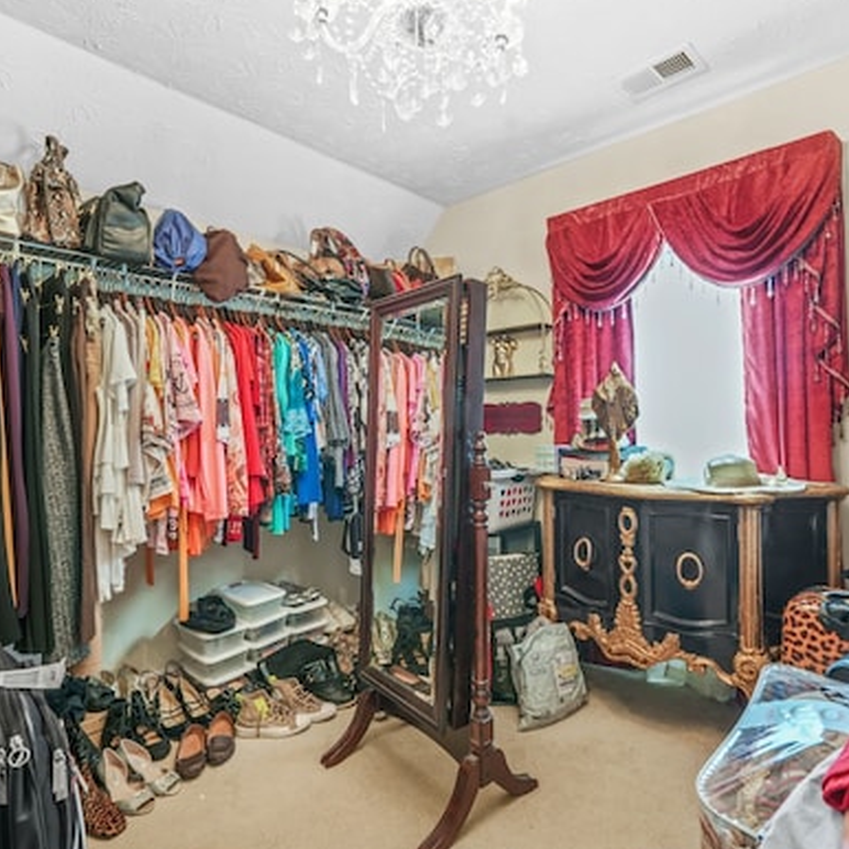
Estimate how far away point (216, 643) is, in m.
2.396
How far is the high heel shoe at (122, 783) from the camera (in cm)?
176.9
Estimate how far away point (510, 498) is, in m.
2.787
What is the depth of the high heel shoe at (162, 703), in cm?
222.3
